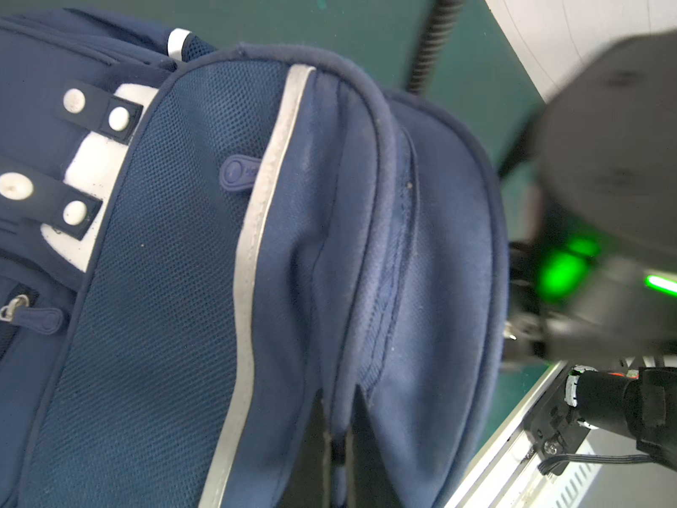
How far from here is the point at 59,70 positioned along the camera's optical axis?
6.67 inches

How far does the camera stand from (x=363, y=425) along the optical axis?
77mm

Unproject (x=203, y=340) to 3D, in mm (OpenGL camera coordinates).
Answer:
(-59, -35, -123)

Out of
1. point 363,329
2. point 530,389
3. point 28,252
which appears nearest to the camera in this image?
point 363,329

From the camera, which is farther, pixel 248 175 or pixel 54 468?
pixel 54 468

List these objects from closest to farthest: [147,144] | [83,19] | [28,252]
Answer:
[147,144]
[28,252]
[83,19]

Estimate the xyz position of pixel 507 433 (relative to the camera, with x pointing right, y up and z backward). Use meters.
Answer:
(0.205, -0.204, -0.352)

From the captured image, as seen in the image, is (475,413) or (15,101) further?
(15,101)

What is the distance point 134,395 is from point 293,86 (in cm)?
14.1

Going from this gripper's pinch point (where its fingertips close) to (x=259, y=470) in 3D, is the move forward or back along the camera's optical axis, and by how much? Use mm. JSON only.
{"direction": "forward", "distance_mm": 21}

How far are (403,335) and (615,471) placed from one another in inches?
20.65

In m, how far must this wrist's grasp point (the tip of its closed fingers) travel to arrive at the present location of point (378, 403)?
0.017

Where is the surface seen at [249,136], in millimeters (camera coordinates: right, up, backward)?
(-35, 43, -111)

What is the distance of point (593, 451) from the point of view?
387 millimetres

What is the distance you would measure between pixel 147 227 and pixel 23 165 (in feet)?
0.322

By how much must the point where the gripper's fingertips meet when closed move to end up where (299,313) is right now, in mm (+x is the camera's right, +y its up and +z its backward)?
(-13, 28, -14)

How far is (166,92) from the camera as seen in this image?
128 mm

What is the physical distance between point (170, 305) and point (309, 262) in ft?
0.228

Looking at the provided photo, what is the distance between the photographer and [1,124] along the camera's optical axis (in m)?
0.165

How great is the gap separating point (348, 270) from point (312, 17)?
375 mm

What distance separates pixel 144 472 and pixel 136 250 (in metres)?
0.092

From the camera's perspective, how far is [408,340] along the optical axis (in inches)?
4.01

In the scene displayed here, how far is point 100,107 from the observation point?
15.9 cm

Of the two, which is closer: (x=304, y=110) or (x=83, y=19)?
(x=304, y=110)

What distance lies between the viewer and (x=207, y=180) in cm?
11.9

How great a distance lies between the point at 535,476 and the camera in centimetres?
35.6

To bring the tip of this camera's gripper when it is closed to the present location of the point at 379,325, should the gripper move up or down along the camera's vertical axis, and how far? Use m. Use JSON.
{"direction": "up", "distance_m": 0.027}
